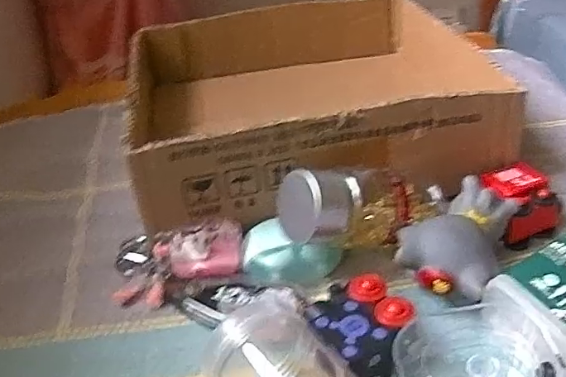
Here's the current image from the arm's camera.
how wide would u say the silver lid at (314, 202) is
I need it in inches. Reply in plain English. I'd estimate 1.7 inches.
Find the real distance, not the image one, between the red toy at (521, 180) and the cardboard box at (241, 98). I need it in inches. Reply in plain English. Somewhere around 10.0 inches.
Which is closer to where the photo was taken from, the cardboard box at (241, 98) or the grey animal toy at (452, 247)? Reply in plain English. The grey animal toy is the nearer one.
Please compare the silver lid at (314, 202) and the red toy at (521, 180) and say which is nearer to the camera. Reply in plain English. The silver lid, by the look of it.
